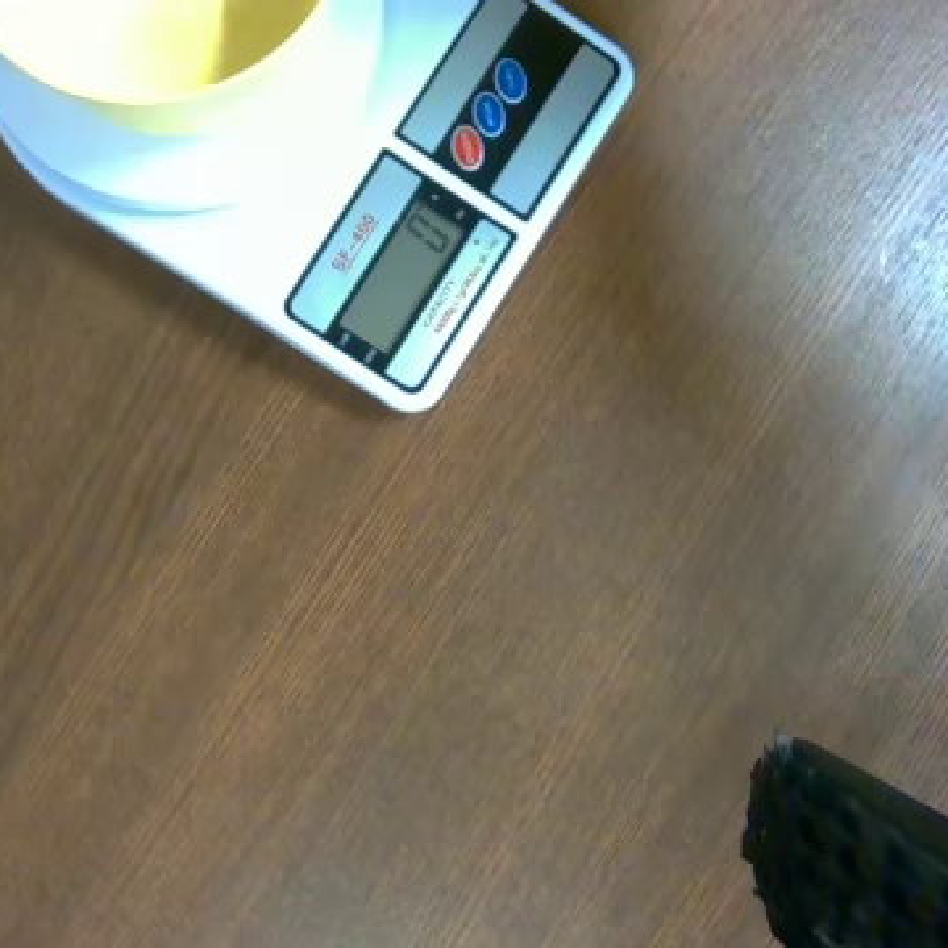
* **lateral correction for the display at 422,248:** right
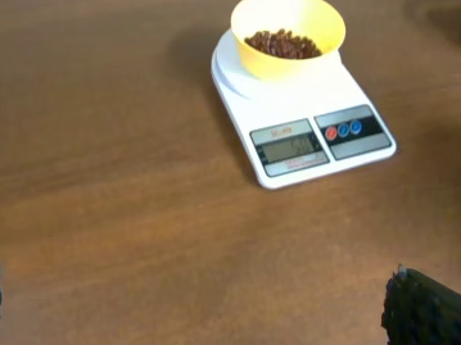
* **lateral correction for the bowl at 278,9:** right
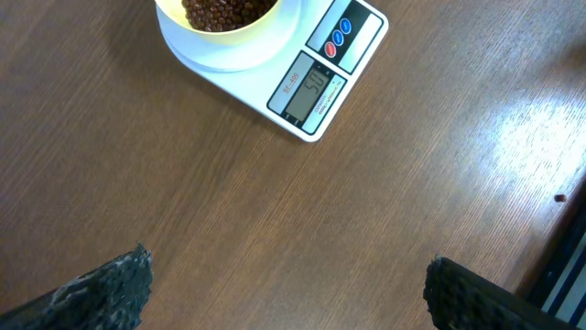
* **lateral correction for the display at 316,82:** right
